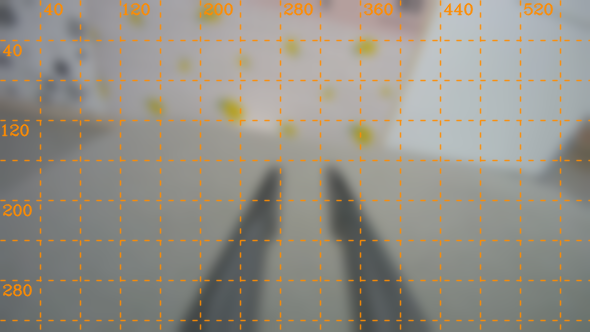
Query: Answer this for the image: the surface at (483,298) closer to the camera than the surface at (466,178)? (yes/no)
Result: yes
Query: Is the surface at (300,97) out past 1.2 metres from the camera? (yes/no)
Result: no
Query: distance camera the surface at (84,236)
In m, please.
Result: 0.211 metres
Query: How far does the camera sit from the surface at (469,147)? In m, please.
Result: 1.189 metres
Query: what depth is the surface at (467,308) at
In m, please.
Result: 0.212 metres
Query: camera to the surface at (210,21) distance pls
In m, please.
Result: 0.808 metres
